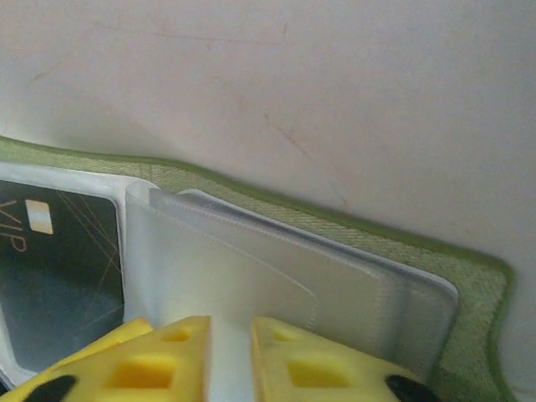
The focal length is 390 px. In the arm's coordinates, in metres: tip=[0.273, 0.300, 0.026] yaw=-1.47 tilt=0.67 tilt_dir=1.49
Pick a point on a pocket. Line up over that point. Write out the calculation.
Pocket: at (288, 284)
Spot straight below the gripper: (250, 318)
Gap right in the image: about 0.010 m
Gap up in the image: about 0.014 m
Image right, in the arm's axes = (cos(yaw), sin(yaw)) = (cos(-1.47), sin(-1.47)) = (0.101, -0.995)
Image up, in the arm's axes = (-sin(yaw), cos(yaw)) = (0.995, 0.101)
Move = gap right * image right + gap up * image up = 0.010 * (0.101, -0.995) + 0.014 * (0.995, 0.101) = (0.015, -0.009) m
Target = tip + move = (0.273, 0.300) + (0.015, -0.009) = (0.288, 0.291) m
Length of the move = sqrt(0.015^2 + (-0.009)^2) = 0.017 m
Lined up to begin with (within 0.02 m)? 0.017 < 0.02, so yes
